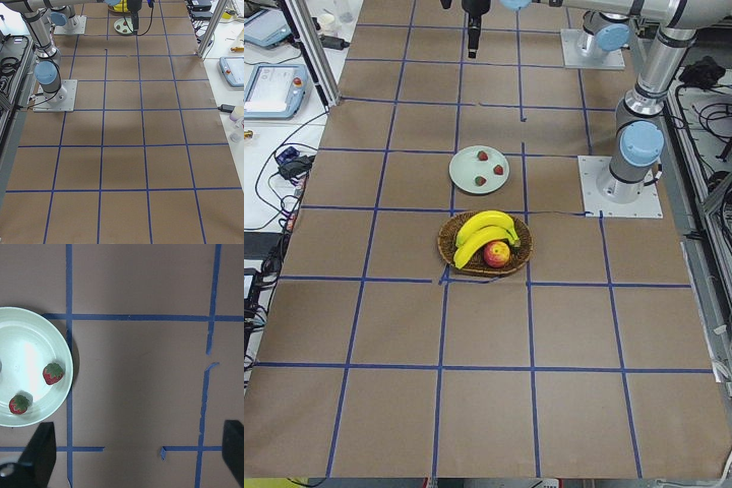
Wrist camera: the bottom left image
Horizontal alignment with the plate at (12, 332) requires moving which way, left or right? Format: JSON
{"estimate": "left"}
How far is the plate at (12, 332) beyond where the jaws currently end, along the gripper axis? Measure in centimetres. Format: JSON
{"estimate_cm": 30.8}
